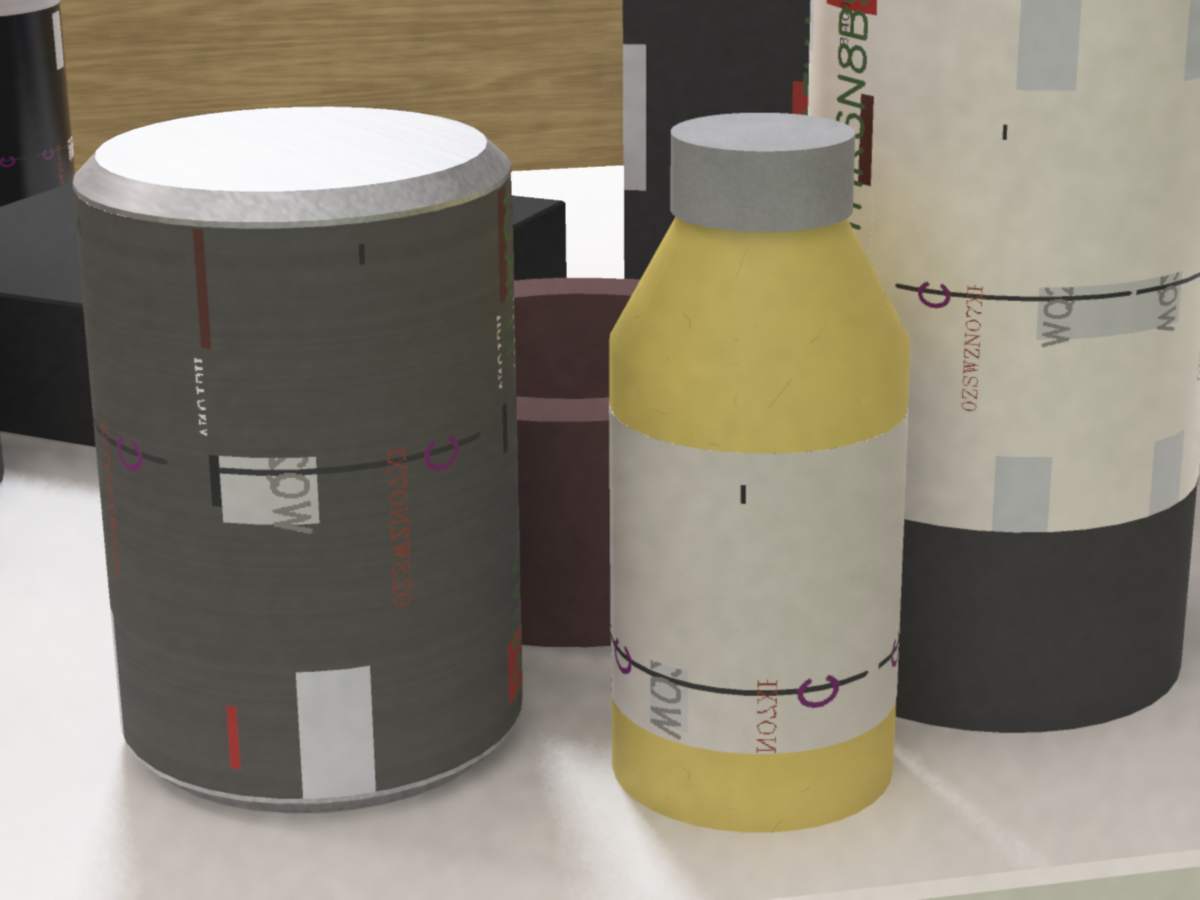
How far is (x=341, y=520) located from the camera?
14.59 inches

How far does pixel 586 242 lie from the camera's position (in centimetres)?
75.5

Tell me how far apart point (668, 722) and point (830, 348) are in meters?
0.07

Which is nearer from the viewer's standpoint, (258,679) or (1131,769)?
(258,679)

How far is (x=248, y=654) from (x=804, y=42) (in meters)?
0.23

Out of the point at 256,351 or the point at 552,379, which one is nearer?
the point at 256,351

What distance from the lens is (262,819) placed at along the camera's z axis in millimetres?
390

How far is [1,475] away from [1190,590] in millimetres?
278

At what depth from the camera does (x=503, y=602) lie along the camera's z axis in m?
0.40

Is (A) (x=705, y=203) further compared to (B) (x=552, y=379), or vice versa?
(B) (x=552, y=379)

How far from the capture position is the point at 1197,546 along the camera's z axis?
502 millimetres

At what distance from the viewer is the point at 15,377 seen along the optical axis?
57.2 cm

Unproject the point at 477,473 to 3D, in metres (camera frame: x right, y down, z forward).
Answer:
(-0.021, 0.004, 0.384)

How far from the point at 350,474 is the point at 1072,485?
0.13 m

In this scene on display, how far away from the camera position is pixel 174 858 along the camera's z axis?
378mm

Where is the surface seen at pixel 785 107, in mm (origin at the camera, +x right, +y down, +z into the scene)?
(44, -81, 536)

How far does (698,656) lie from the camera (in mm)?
376

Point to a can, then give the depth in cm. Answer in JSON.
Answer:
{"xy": [306, 449], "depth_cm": 36.5}
